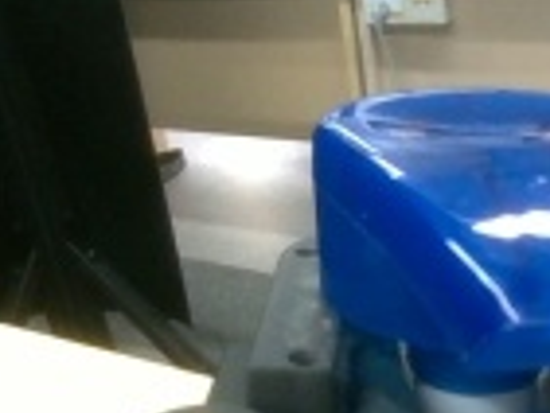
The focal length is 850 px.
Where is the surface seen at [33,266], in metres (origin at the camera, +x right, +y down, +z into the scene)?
(-0.425, 0.110, 1.580)

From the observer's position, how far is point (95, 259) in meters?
1.565

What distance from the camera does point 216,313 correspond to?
6.291ft

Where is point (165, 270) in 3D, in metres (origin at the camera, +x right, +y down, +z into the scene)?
(-0.186, 0.114, 1.523)

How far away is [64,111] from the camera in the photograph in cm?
145.8

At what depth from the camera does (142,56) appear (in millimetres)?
1981

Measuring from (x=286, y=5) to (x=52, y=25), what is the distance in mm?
502

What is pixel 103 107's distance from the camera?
1.412 meters

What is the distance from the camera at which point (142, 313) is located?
151.9cm

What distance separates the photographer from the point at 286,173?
2.598 meters

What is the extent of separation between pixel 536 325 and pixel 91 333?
162.6 centimetres

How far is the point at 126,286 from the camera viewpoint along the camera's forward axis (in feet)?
5.084

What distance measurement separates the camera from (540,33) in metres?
1.459

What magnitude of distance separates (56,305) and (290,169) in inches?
44.68

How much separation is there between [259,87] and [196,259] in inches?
21.13

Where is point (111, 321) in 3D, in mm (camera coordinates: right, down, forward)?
(-304, 220, 1656)
